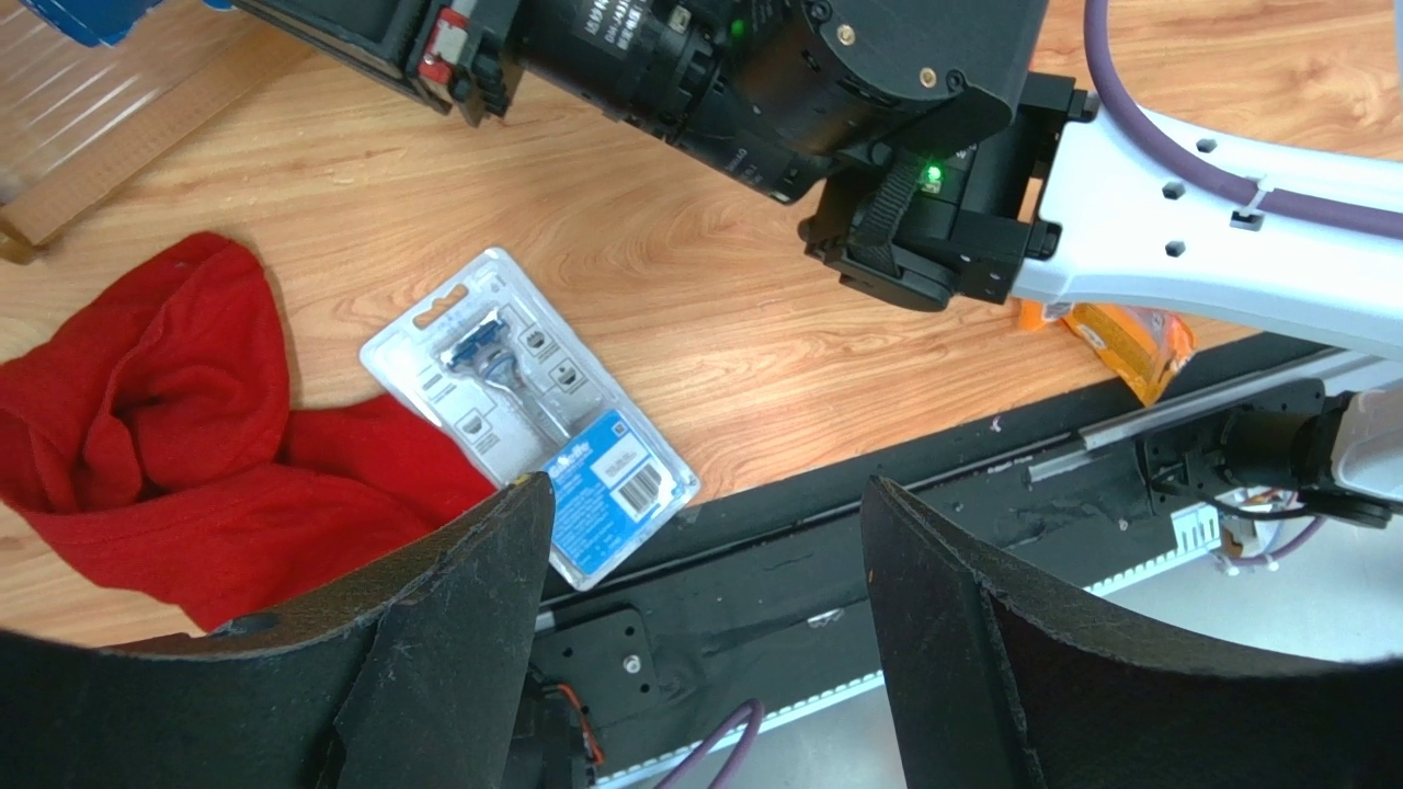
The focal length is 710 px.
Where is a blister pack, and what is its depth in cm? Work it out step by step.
Position in the image: (479, 357)
Opposite edges: (425, 297), (637, 547)
Size in the image = √((637 − 425)² + (547 − 297)²) = 328 px
Actual size ≈ 19.5 cm
Distance from the camera = focal length × actual size / size in the image = 710 × 19.5 / 328 = 42.2 cm
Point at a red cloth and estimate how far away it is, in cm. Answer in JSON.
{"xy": [212, 500], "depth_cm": 34.0}
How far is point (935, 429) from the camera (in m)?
0.514
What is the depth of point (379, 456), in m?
0.389
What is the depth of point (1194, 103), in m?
0.558
